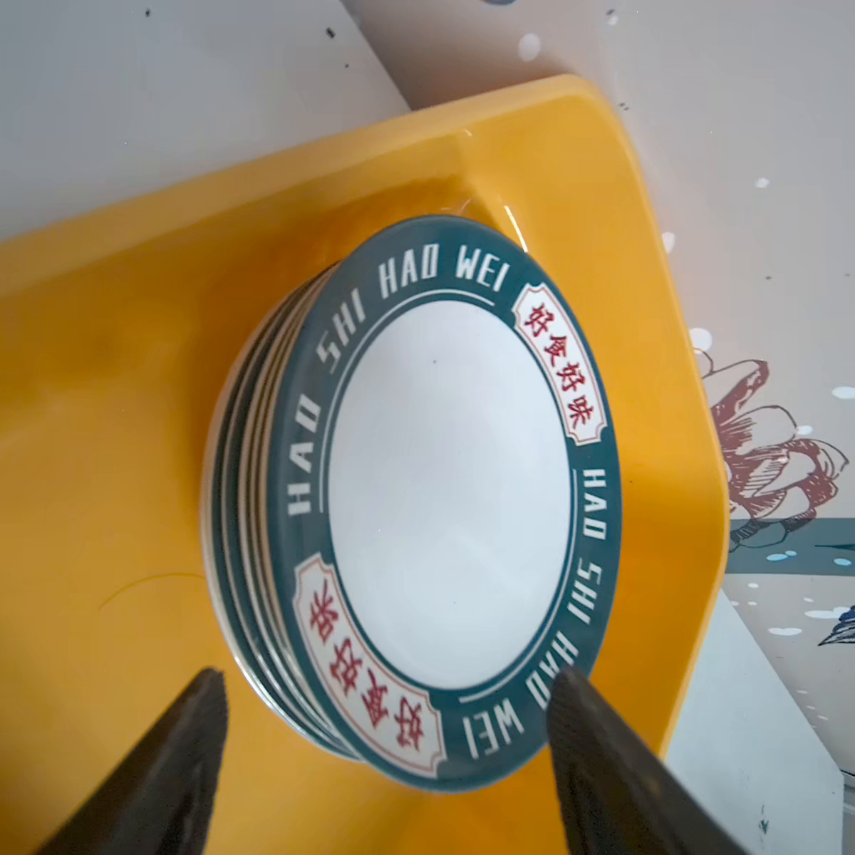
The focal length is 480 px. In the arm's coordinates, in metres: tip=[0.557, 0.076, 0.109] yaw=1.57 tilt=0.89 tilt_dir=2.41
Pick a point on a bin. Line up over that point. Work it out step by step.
Bin: at (0, 444)
Going straight down, the gripper lands at: (283, 647)
Offset right in the picture: about -0.060 m
Offset up in the picture: about 0.049 m
Picture right, in the arm's axes = (cos(yaw), sin(yaw)) = (cos(1.57), sin(1.57)) = (0.001, 1.000)
Picture up, in the arm's axes = (-sin(yaw), cos(yaw)) = (-1.000, 0.001)
Move = offset right * picture right + offset up * picture up = -0.060 * (0.001, 1.000) + 0.049 * (-1.000, 0.001) = (-0.049, -0.060) m
New position = tip + move = (0.557, 0.076) + (-0.049, -0.060) = (0.508, 0.016) m
Length of the move = sqrt((-0.049)^2 + (-0.060)^2) = 0.077 m
Lined up already (within 0.02 m)? 0.077 >= 0.02, so no
